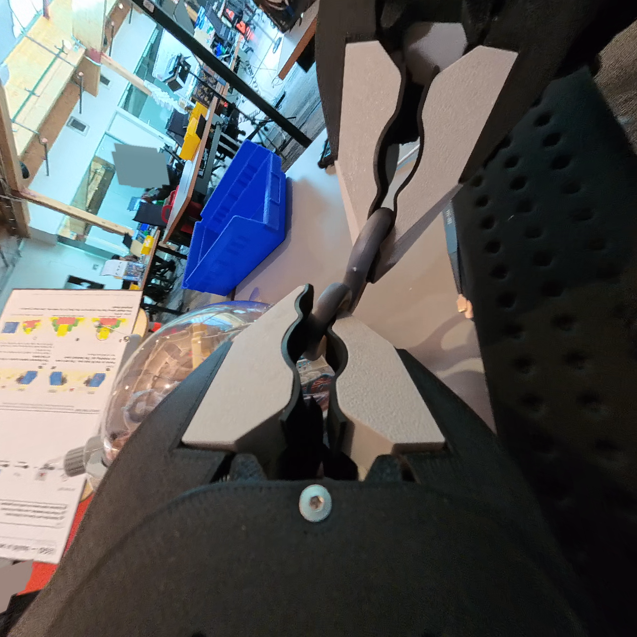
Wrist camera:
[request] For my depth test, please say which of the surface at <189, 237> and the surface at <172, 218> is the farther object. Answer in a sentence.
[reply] The surface at <189, 237> is the farther one.
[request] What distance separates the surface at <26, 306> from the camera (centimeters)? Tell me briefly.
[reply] Depth: 54.1 cm.
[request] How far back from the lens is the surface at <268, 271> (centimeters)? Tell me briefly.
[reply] Looks like 52.1 cm.
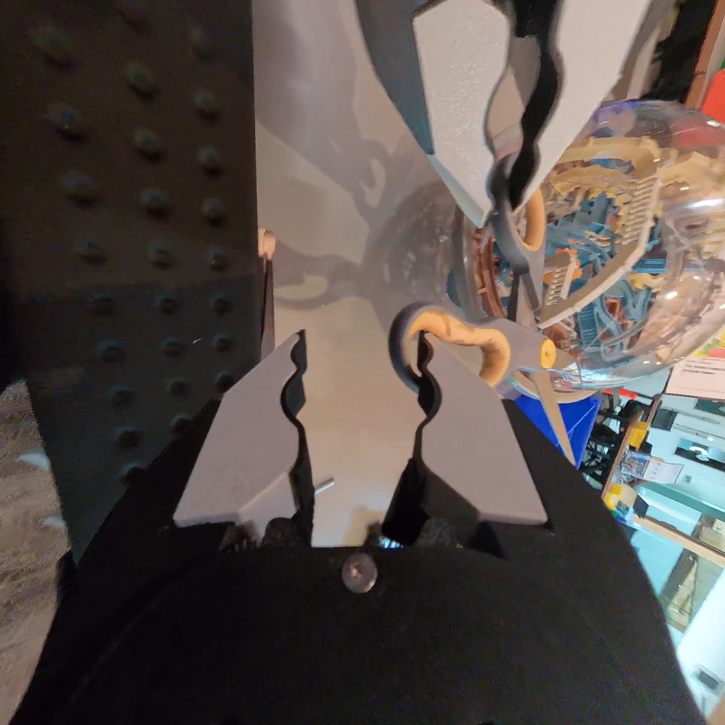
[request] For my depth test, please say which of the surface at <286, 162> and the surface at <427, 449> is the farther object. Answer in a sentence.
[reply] The surface at <286, 162> is the farther one.
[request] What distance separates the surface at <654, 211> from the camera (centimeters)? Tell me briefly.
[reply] Depth: 16.5 cm.
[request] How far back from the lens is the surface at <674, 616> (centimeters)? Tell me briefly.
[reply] Looks like 484.3 cm.
